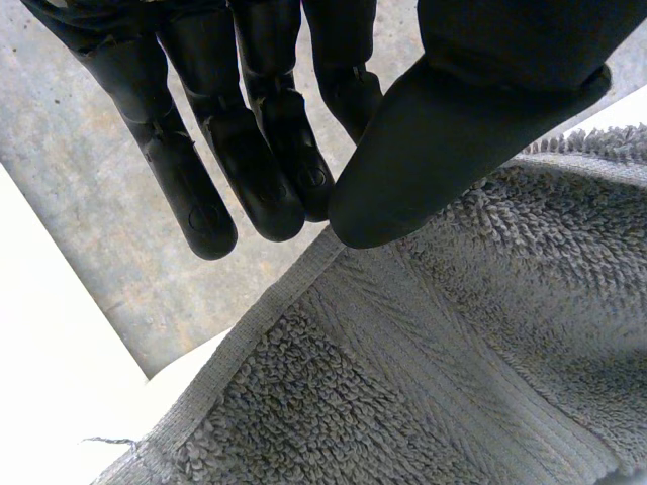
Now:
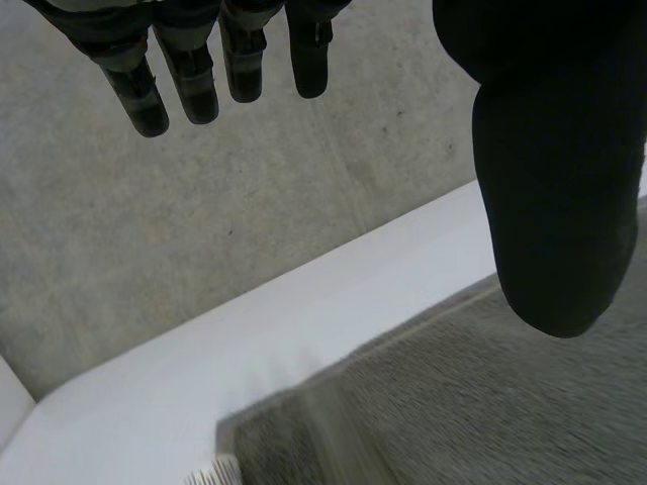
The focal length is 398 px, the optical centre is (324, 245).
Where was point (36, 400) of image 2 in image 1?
[149, 378]
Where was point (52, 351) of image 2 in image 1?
[157, 337]
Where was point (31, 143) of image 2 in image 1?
[134, 169]
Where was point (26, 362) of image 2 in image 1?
[139, 347]
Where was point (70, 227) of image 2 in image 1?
[165, 233]
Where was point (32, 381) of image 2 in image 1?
[145, 363]
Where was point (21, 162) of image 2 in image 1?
[127, 184]
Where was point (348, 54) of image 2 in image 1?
[382, 60]
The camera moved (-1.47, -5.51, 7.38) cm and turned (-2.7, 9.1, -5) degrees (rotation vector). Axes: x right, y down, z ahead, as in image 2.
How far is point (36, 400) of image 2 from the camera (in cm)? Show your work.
In image 1: (149, 378)
Lens distortion: small
Without the rotation = (149, 378) rotated by (2.7, -9.1, 5) degrees = (59, 349)
Shift in y = 349 - 400 = -51 px
Pixels from centre = 349 - 245 = 104 px
Depth = (focal length · move down - pixels from centre · move ahead) / shift = (398 · (-5.51) - 104 · 7.38) / (-51) = (-2192.98 - 767.52) / (-51) = -2960.5 / (-51) = 58.0 cm
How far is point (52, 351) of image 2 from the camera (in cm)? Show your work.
In image 1: (157, 337)
Lens distortion: small
Without the rotation = (157, 337) rotated by (2.7, -9.1, 5) degrees = (71, 306)
Shift in y = 306 - 351 = -45 px
Pixels from centre = 306 - 245 = 61 px
Depth = (focal length · move down - pixels from centre · move ahead) / shift = (398 · (-5.51) - 61 · 7.38) / (-45) = (-2192.98 - 450.18) / (-45) = -2643.16 / (-45) = 58.7 cm
